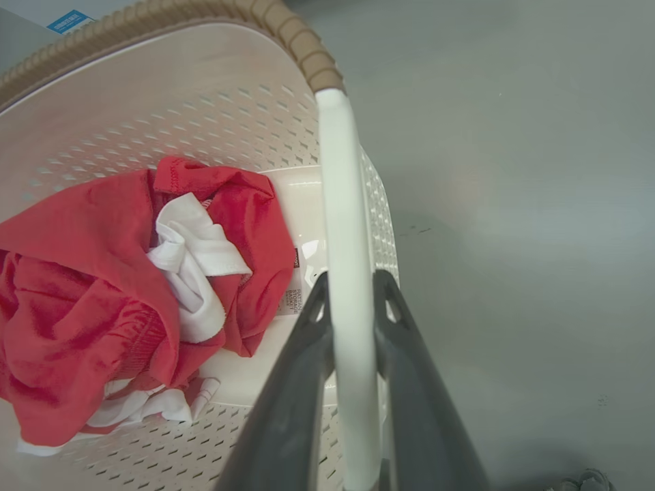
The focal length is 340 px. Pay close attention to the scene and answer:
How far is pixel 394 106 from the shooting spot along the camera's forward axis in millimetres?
338

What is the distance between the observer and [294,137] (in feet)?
0.715

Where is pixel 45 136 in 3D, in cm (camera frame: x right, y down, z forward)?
(-16.8, -6.5, 22.3)

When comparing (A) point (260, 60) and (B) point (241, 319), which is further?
(B) point (241, 319)

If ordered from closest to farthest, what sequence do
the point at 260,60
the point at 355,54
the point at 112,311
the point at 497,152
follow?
the point at 260,60 → the point at 112,311 → the point at 497,152 → the point at 355,54

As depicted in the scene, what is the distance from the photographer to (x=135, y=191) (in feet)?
0.822

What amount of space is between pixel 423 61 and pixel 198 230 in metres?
0.255

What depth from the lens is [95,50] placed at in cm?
16.5

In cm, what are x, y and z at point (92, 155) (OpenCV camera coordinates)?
(-15.8, -6.0, 25.1)

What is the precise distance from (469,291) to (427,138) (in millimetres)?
147

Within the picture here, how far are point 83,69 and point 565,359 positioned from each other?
37.1 centimetres

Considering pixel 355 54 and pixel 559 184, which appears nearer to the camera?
pixel 559 184

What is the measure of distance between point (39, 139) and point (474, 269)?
32.0 cm

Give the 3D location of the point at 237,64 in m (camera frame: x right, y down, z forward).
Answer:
(-0.039, -0.081, 0.162)

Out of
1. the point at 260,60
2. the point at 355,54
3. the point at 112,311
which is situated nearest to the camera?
the point at 260,60

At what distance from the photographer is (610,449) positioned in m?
0.231

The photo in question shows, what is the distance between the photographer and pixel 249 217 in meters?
0.254

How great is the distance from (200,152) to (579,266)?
1.003 feet

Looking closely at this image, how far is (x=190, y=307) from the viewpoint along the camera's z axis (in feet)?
0.729

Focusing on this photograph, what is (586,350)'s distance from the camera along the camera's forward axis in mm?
249

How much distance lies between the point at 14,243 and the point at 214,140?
0.431ft

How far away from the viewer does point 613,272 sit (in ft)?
0.797

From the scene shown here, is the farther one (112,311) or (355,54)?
(355,54)
